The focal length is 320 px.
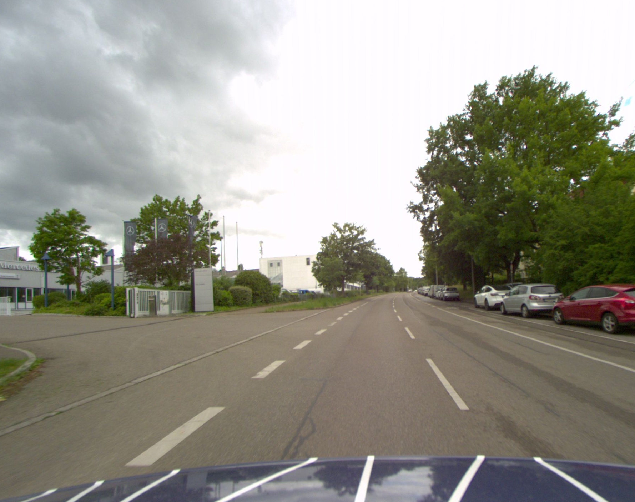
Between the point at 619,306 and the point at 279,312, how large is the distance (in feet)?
64.6

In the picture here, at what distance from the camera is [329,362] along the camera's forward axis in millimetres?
7446

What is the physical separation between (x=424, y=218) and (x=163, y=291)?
2587 centimetres

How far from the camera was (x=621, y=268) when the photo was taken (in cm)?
1092

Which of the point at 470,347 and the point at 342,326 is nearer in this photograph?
the point at 470,347

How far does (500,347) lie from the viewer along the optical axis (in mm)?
7588

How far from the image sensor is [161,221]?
31.5 meters

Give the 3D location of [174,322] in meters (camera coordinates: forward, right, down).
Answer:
(18.95, -7.55, 4.01)

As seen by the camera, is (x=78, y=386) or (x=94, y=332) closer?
(x=78, y=386)

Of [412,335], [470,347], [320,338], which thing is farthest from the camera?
[320,338]

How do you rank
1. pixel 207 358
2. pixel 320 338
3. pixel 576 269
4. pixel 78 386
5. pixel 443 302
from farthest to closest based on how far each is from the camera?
pixel 443 302 > pixel 576 269 > pixel 320 338 > pixel 207 358 > pixel 78 386

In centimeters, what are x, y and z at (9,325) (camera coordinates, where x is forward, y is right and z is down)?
(1760, -1411, 369)

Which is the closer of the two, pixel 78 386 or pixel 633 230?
pixel 78 386

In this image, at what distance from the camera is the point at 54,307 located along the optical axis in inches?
1040

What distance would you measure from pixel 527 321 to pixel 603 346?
593 cm

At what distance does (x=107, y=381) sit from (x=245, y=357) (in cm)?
285

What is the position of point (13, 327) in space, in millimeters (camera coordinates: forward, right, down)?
(17103, -13563, 3651)

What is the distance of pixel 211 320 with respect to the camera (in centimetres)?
1920

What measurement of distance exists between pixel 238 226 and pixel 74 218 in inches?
537

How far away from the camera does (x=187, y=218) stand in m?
37.3

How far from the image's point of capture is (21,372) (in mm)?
7527

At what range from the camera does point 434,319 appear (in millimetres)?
15144

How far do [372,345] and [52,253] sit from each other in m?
27.1
